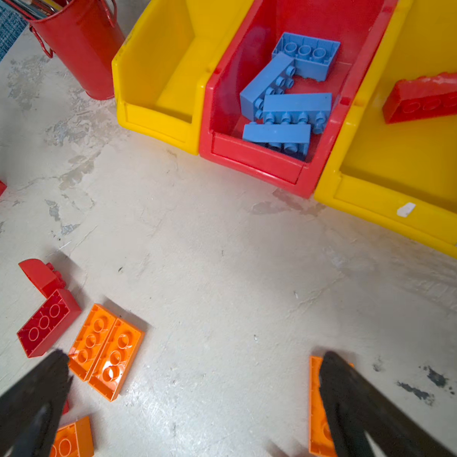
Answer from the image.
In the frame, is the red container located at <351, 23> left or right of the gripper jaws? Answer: Right.
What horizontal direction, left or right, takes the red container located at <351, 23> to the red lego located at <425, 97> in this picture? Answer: Right.
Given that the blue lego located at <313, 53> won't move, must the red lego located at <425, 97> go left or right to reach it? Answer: Left.
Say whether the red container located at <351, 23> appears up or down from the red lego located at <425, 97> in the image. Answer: Up.
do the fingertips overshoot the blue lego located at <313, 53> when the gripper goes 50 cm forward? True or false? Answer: True.
